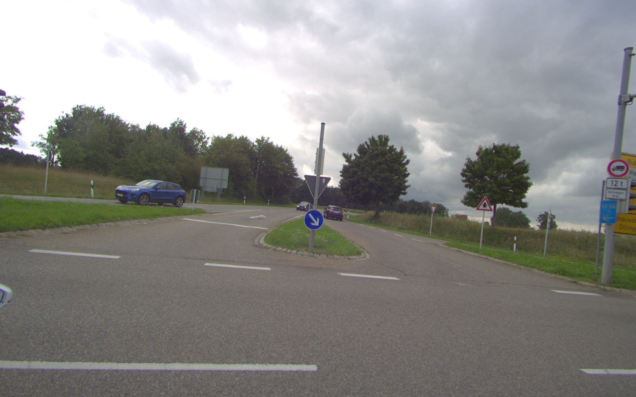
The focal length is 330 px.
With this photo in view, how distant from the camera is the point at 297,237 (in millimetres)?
11460

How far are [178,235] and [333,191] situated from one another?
197 inches

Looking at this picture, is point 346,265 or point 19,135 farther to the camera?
point 19,135

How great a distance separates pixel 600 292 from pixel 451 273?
4.14 meters

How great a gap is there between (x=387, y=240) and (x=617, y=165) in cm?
977

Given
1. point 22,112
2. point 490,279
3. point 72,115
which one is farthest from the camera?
point 72,115

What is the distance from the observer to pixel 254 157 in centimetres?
6103

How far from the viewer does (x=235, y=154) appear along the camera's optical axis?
44.7m

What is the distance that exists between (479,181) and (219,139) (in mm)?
35428

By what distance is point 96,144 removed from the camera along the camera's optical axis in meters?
39.1

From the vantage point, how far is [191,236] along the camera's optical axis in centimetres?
1033

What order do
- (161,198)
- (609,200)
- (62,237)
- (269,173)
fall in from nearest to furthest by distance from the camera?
(62,237), (609,200), (161,198), (269,173)

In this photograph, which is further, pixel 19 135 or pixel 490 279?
pixel 19 135

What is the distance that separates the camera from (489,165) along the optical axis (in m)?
28.3

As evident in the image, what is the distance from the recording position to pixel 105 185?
27891 mm

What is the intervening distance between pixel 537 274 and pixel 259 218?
1588cm

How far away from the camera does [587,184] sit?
11197 millimetres

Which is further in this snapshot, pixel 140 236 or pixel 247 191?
pixel 247 191

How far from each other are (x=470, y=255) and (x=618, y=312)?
8261 millimetres

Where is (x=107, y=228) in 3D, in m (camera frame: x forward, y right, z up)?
(9.92, -6.43, -0.60)

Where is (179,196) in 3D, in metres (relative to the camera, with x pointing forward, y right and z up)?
(22.34, -9.60, 0.70)

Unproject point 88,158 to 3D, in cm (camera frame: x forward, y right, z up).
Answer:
(3812, -2687, 554)

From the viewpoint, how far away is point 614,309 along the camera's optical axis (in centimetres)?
705
